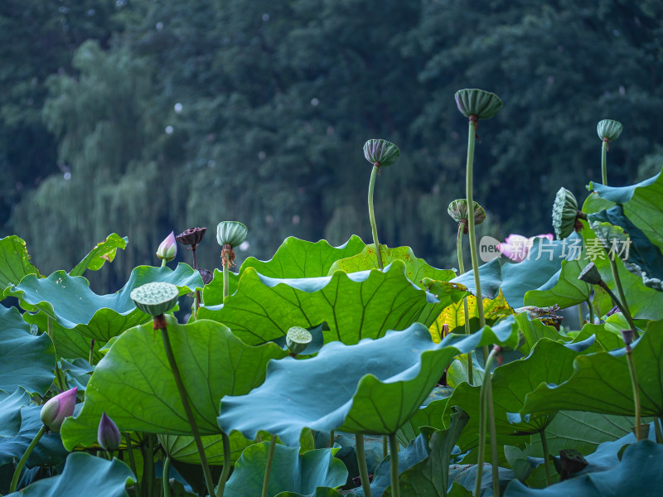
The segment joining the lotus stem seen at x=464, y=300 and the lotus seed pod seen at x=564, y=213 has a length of 0.4 meters.
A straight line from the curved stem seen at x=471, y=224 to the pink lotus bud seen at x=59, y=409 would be 0.8 meters long.
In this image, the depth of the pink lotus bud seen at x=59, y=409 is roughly 1.9 meters.
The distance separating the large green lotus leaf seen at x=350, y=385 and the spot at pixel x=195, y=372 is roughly 0.3 meters.
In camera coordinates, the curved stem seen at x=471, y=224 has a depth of 1.9 meters.
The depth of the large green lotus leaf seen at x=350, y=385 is 1.8 meters.
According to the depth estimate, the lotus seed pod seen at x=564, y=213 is 1.9 meters from the camera.
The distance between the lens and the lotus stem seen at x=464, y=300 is 2.2 meters.
